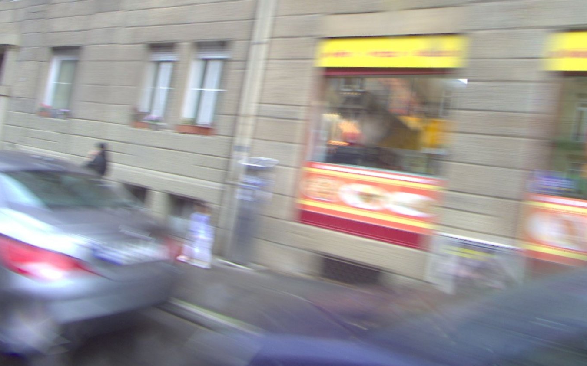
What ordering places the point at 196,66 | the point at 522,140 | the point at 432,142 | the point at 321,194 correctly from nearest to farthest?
1. the point at 522,140
2. the point at 321,194
3. the point at 196,66
4. the point at 432,142

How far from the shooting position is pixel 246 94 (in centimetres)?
767

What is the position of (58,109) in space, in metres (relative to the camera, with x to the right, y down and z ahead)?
(-6.44, -1.92, 11.59)

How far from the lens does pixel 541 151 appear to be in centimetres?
551

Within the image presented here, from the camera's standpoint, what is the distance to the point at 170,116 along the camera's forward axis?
8.70 metres

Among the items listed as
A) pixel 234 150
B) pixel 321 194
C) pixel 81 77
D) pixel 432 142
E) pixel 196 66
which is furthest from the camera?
pixel 432 142

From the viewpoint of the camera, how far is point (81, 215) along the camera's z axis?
10.2 ft

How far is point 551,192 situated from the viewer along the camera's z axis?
18.0 feet

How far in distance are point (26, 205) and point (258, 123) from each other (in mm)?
4788

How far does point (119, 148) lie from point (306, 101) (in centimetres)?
469

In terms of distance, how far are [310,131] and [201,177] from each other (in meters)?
2.35

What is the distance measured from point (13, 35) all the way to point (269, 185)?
9657mm

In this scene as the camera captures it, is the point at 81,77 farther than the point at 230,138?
Yes

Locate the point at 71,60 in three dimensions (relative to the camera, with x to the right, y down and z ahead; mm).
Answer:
(-5833, -3097, 11117)

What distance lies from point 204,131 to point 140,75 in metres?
2.45

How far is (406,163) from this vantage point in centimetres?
1103

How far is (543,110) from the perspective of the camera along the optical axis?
17.6 feet

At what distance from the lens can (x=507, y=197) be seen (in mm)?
5491

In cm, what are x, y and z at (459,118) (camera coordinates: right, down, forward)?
(226, -84, 587)

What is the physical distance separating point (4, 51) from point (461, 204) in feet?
43.9

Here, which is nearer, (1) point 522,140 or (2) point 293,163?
(1) point 522,140

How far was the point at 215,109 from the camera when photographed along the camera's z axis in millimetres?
8936

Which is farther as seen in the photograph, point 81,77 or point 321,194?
point 81,77
